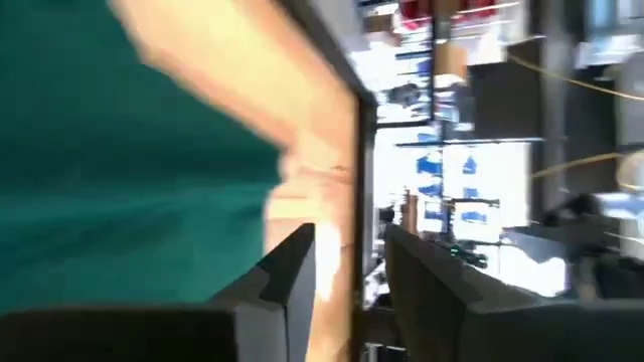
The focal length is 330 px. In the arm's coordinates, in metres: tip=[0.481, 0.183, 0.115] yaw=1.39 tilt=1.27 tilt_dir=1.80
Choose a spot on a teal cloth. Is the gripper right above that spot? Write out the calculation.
Teal cloth: pixel (120, 181)
Spot straight below the gripper: (117, 230)
Gap right in the picture ≈ 0.000 m
Gap up in the picture ≈ 0.022 m
Picture right, in the arm's axes = (cos(yaw), sin(yaw)) = (cos(1.39), sin(1.39)) = (0.180, 0.984)
Picture up, in the arm's axes = (-sin(yaw), cos(yaw)) = (-0.984, 0.180)
Move = gap right × picture right + gap up × picture up = 0.000 × (0.180, 0.984) + 0.022 × (-0.984, 0.180) = (-0.022, 0.004) m
Goal = tip + move = (0.481, 0.183) + (-0.022, 0.004) = (0.459, 0.187) m
Length of the move = √((-0.022)² + 0.004²) = 0.022 m
Lined up (within 0.02 m)? 0.022 ≥ 0.02, so no
